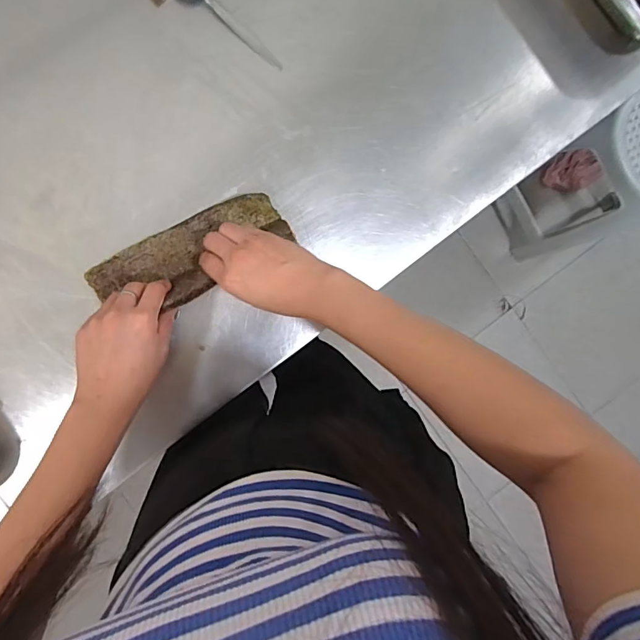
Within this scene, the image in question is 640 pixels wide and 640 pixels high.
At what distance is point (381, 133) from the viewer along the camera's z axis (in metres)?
0.485

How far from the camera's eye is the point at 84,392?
1.190ft

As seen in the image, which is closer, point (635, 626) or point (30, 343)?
point (635, 626)

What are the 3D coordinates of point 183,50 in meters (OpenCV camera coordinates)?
(-0.144, -0.287, 0.434)

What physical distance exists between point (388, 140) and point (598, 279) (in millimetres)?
1256

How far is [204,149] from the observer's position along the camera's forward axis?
447 mm

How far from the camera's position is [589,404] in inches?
58.97

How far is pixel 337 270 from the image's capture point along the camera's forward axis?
1.277ft

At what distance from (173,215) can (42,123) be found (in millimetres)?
160

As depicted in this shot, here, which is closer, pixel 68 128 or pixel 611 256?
pixel 68 128

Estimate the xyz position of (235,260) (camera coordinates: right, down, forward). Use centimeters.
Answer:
(-7.7, -5.7, 39.4)

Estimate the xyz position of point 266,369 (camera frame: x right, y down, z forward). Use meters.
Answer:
(-0.059, 0.046, 0.484)

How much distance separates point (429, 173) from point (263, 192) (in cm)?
18.6

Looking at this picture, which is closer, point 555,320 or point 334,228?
point 334,228

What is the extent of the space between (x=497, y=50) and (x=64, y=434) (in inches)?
22.79

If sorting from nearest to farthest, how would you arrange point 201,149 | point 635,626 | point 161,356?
point 635,626 → point 161,356 → point 201,149

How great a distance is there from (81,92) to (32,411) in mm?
326

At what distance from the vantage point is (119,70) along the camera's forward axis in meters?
0.422

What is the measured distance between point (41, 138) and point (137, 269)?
6.46 inches

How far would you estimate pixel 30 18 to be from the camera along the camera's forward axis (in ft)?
1.295

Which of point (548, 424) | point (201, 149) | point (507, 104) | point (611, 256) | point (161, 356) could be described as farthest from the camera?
point (611, 256)

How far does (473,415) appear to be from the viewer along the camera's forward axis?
338mm

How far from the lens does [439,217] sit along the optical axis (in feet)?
1.645
